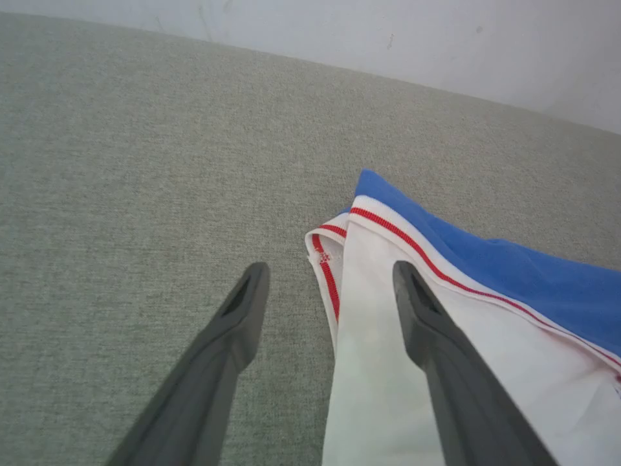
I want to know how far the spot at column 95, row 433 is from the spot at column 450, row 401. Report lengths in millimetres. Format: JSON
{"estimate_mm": 137}
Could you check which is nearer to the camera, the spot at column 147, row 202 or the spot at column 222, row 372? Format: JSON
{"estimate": "spot at column 222, row 372"}
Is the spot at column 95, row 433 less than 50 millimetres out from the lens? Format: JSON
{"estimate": false}
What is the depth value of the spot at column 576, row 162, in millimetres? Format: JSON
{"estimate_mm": 309}
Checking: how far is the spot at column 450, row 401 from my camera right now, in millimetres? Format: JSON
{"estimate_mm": 61}
